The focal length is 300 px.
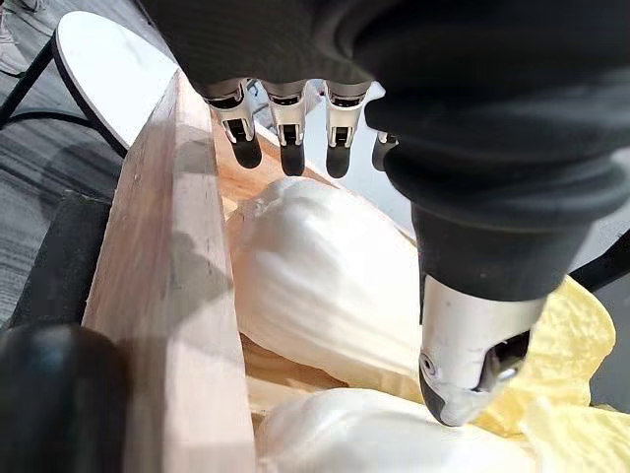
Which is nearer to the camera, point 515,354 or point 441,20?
point 441,20

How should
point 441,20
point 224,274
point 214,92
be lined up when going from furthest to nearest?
point 214,92 > point 224,274 > point 441,20

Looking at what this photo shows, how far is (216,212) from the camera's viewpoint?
8.1cm

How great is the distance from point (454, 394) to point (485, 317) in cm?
2.9

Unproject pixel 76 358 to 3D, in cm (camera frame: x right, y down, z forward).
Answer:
(-4.3, 2.0, 5.2)

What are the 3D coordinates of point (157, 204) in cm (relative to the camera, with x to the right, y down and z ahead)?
(-4.6, -1.1, 8.2)

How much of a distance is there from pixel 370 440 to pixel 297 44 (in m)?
0.094

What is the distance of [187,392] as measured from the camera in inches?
1.82

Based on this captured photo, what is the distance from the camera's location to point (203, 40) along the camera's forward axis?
0.070 meters

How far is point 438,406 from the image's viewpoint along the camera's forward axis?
0.276 feet

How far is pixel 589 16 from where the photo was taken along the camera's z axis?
0.034 meters

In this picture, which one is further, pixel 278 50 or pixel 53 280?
pixel 53 280

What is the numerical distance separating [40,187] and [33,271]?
0.912 metres

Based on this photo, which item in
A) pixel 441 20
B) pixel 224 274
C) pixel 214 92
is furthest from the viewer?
pixel 214 92

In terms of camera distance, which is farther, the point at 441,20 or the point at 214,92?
the point at 214,92

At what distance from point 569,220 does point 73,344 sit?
88mm

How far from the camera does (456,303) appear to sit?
6.7 cm

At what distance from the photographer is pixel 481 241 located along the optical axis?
2.22 inches

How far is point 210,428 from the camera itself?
0.148 ft

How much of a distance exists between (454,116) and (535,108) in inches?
0.41

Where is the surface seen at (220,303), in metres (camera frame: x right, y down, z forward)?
(-0.021, 0.012, 0.062)

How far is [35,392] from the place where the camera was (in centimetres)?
4.6

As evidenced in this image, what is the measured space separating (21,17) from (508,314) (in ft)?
5.449
